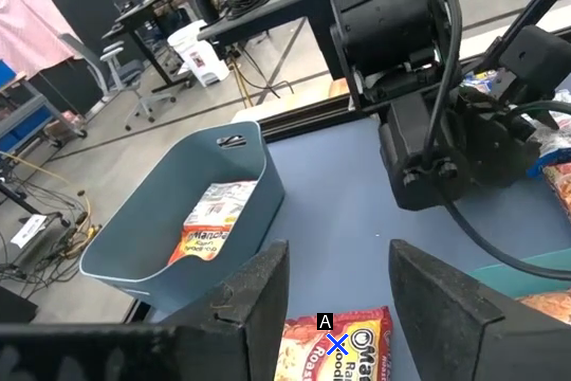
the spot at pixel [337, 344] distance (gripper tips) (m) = 0.23
